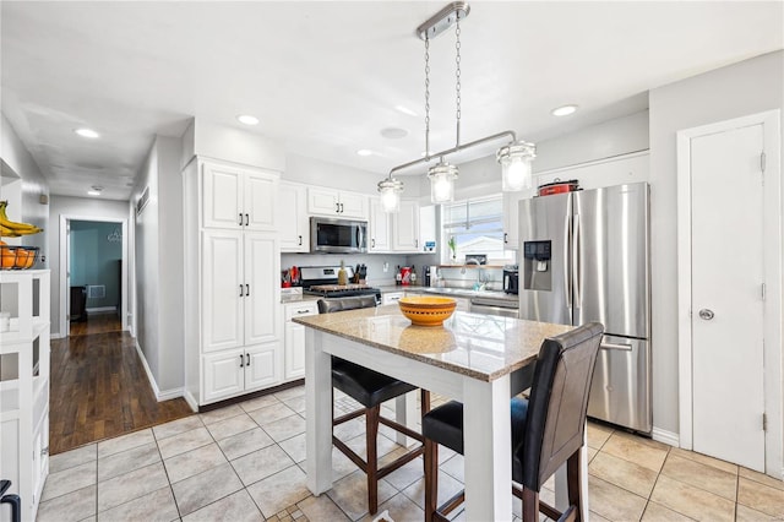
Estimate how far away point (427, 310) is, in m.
1.778
